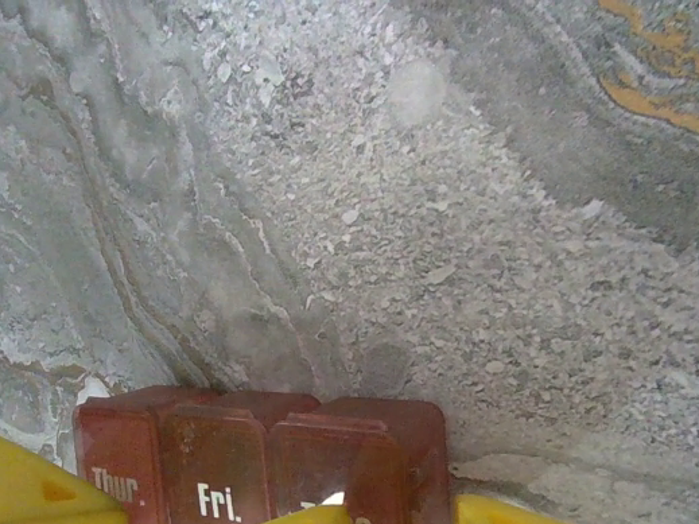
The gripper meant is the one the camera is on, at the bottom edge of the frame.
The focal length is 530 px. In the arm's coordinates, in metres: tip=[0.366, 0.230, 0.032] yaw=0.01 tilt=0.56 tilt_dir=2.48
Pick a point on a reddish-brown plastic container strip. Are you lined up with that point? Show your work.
Reddish-brown plastic container strip: at (212, 441)
Spot straight below the gripper: (401, 523)
Error right in the image ≈ -0.039 m
Error up in the image ≈ 0.012 m
Image right, in the arm's axes = (cos(yaw), sin(yaw)) = (cos(0.01), sin(0.01)) = (1.000, 0.010)
Image up, in the arm's axes = (-sin(yaw), cos(yaw)) = (-0.010, 1.000)
Move = error right × image right + error up × image up = -0.039 × (1.000, 0.010) + 0.012 × (-0.010, 1.000) = (-0.039, 0.012) m
Goal = tip + move = (0.366, 0.230) + (-0.039, 0.012) = (0.327, 0.242) m
Length of the move = √((-0.039)² + 0.012²) = 0.041 m
Lined up (within 0.02 m)? 0.041 ≥ 0.02, so no
